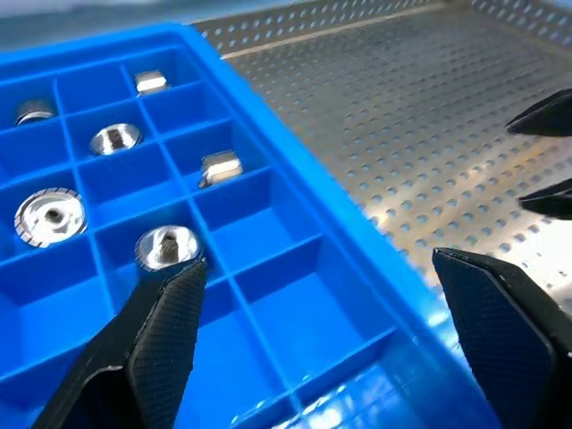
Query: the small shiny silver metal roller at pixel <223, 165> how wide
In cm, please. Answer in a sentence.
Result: The real-world width of the small shiny silver metal roller at pixel <223, 165> is close to 2.4 centimetres.
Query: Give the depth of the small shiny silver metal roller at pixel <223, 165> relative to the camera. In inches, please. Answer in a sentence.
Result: The estimated depth of the small shiny silver metal roller at pixel <223, 165> from the camera is 8.3 inches.
